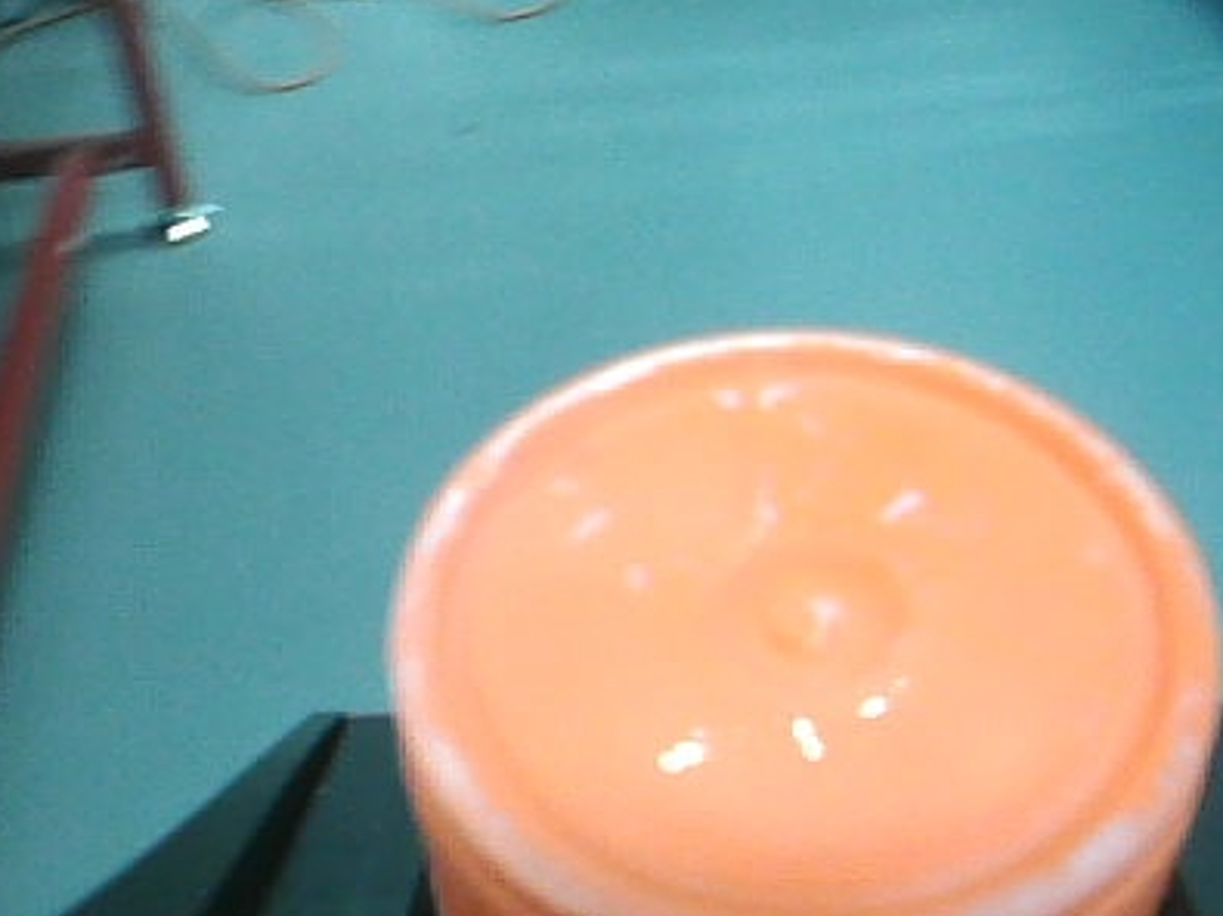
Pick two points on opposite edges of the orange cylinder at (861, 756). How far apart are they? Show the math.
Real size ≈ 4.7 cm
Edges: (407, 756), (1205, 756)
Size in pixels = 1205 − 407 = 798 px
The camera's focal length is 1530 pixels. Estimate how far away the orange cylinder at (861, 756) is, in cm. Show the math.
Distance = focal length × real size / size in pixels = 1530 × 4.7 / 798 = 9.0 cm
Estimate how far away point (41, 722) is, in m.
1.399
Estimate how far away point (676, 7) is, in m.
2.480
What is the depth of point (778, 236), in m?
2.008
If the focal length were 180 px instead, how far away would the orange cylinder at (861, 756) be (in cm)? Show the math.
Distance = focal length × real size / size in pixels = 180 × 4.7 / 798 = 1.1 cm
